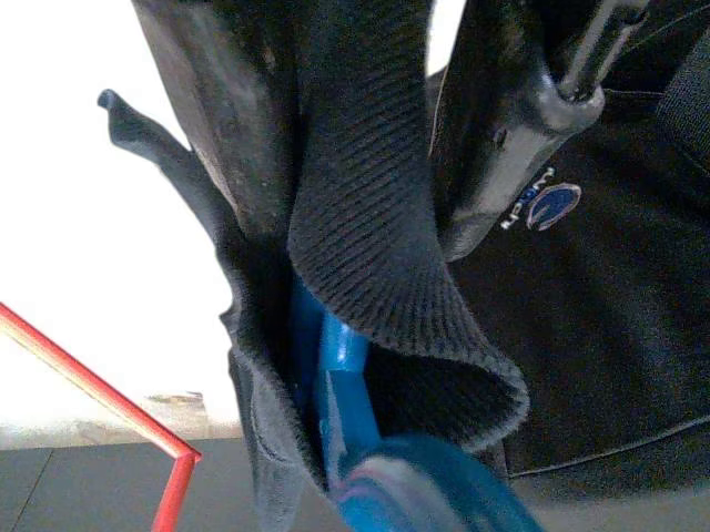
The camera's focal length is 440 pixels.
(1) Find the depth of pixel (276,133). [centimeters] Digits only.
Solution: 5.9
(2) Find the depth of pixel (434,246). [centimeters] Digits only.
Solution: 6.4
(3) Find the depth of pixel (244,185). [centimeters] Digits only.
Solution: 6.5
(4) Find the depth of pixel (422,316). [centimeters] Digits only.
Solution: 6.0
(5) Find the depth of pixel (224,111). [centimeters] Digits only.
Solution: 5.6
